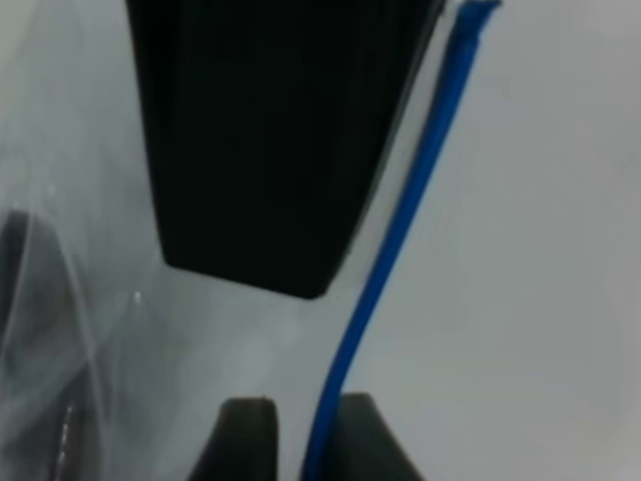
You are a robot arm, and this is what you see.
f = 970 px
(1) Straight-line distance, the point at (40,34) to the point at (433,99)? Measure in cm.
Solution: Approx. 10.8 centimeters
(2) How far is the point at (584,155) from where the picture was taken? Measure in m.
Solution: Approx. 0.174 meters
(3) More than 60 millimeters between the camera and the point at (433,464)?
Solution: Yes
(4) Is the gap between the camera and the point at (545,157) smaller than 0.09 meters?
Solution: No
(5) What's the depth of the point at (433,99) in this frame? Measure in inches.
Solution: Approx. 7.5 inches
